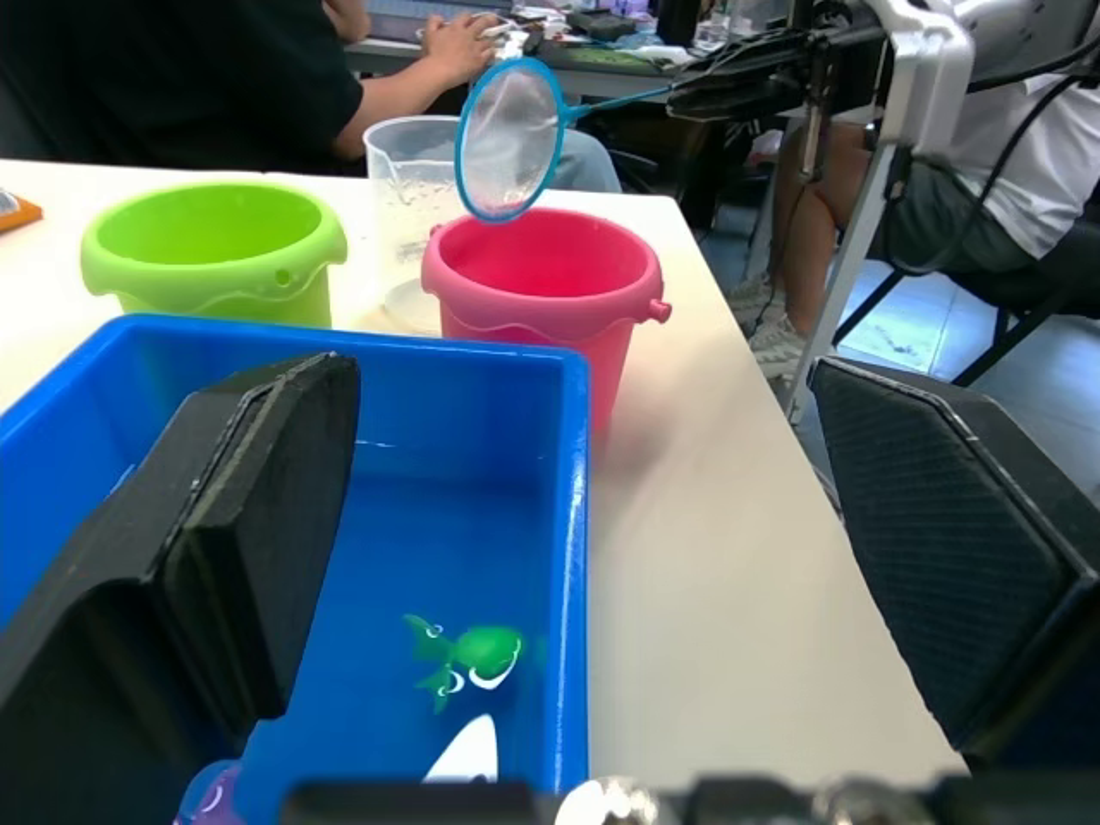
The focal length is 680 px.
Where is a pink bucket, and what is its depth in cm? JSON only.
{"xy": [552, 279], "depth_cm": 39.9}
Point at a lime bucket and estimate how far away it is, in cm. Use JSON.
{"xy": [162, 239], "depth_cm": 37.2}
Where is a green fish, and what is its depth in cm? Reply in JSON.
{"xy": [487, 652], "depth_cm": 23.1}
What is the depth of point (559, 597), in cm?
19.5
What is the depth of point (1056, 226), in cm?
112.2
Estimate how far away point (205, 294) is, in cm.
30.1
